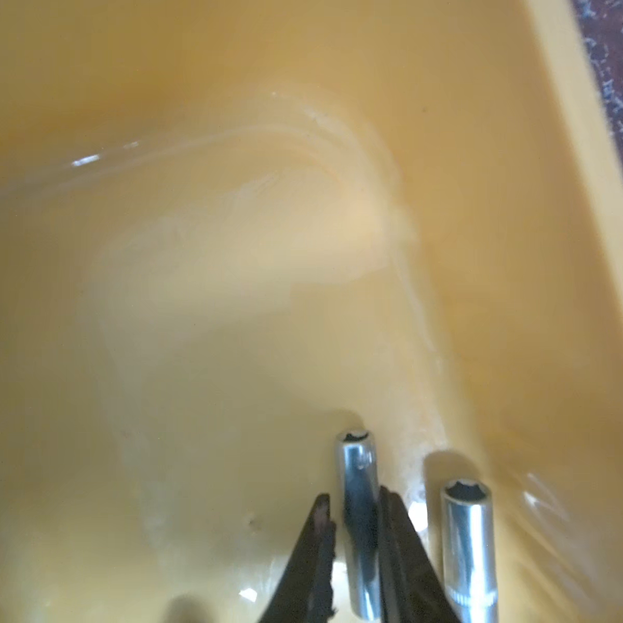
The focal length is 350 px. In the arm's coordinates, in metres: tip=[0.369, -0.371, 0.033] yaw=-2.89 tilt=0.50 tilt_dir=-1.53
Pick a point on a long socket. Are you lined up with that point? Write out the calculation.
Long socket: at (355, 442)
Spot straight below the gripper: (356, 505)
Offset right in the image: about 0.000 m
Offset up in the image: about 0.016 m
Image right, in the arm's axes = (cos(yaw), sin(yaw)) = (cos(-2.89), sin(-2.89)) = (-0.969, -0.249)
Image up, in the arm's axes = (-sin(yaw), cos(yaw)) = (0.249, -0.969)
Move = offset right * image right + offset up * image up = 0.000 * (-0.969, -0.249) + 0.016 * (0.249, -0.969) = (0.004, -0.016) m
Target = tip + move = (0.369, -0.371) + (0.004, -0.016) = (0.373, -0.387) m
Length of the move = sqrt(0.004^2 + (-0.016)^2) = 0.016 m
Lined up (within 0.02 m)? 0.016 < 0.02, so yes
